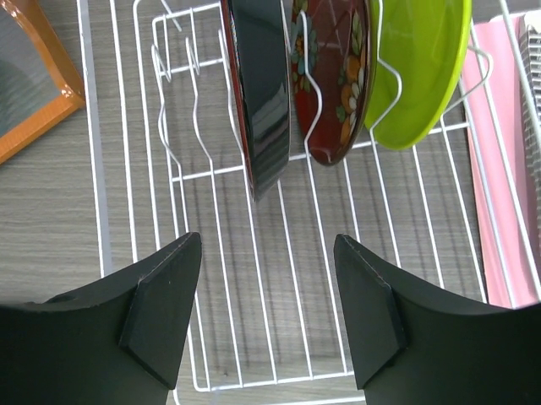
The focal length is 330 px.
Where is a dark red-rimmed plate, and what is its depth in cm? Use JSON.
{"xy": [254, 23], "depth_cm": 14.4}
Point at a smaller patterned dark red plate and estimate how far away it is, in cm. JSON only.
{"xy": [341, 40], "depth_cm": 22.8}
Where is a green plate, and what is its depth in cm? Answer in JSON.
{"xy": [425, 34], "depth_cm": 23.5}
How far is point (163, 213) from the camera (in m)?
0.335
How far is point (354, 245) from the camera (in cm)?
12.4
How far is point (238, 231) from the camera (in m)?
0.321
